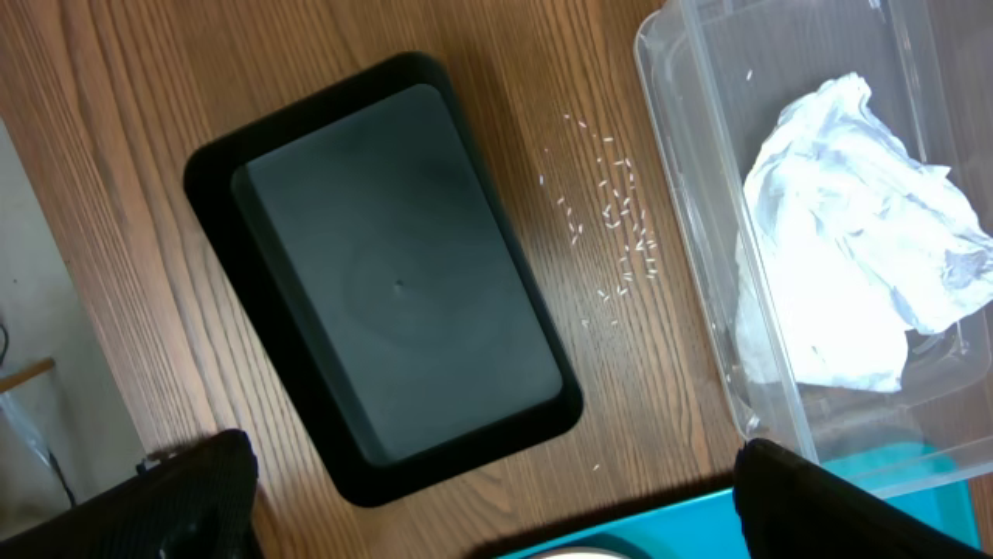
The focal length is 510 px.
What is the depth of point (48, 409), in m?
1.213
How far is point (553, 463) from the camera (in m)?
0.393
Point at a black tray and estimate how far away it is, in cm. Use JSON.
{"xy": [343, 199], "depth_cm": 36.2}
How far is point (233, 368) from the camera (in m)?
0.385
